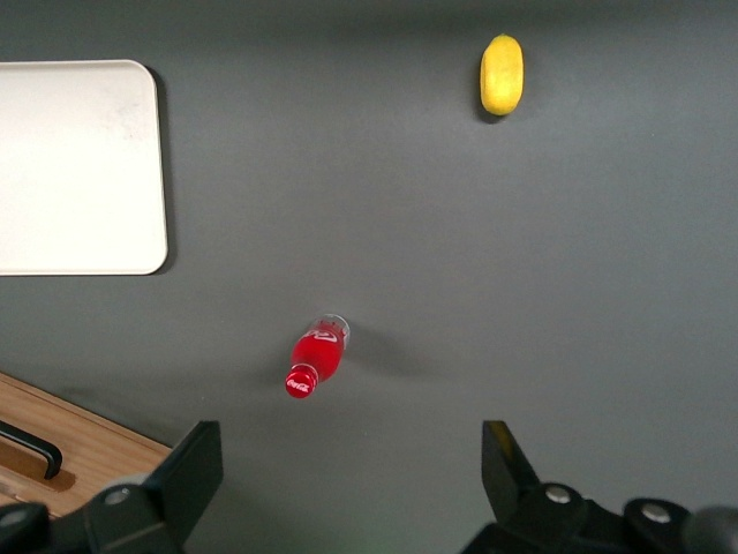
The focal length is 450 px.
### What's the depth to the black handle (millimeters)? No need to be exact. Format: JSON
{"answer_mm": 508}

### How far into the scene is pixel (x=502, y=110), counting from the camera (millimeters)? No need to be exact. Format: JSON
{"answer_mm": 518}

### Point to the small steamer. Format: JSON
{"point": null}

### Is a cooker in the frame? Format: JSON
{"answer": false}

